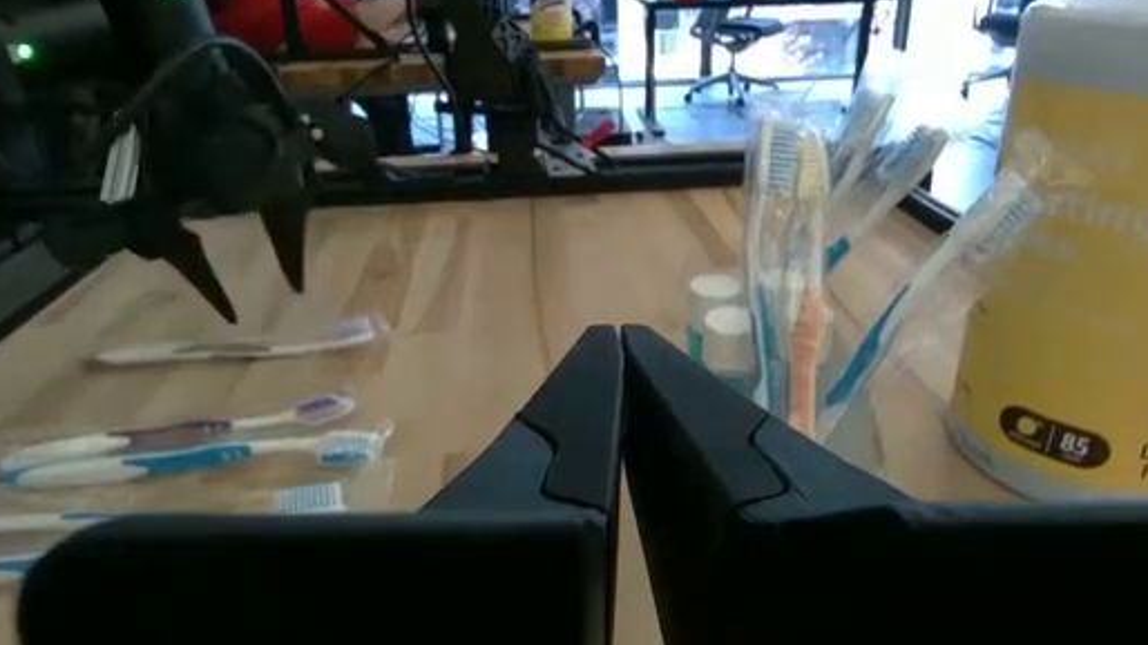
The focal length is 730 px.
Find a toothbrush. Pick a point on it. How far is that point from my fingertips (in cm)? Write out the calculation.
Where the fingertips would meet: pixel (631, 363), depth ≈ 10.9 cm
Toothbrush: pixel (349, 447), depth ≈ 36.7 cm
Ahead = object depth − fingertip depth = 36.7 − 10.9 = 25.8 cm
Right of the fingertips ≈ -11.8 cm
Down from the fingertips ≈ 8.7 cm
Distance = √(ahead² + right² + down²) = √(25.8² + (-11.8)² + 8.7²) = 29.7 cm
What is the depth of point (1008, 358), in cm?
31.2
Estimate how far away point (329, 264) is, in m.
0.599
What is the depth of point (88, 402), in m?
0.421
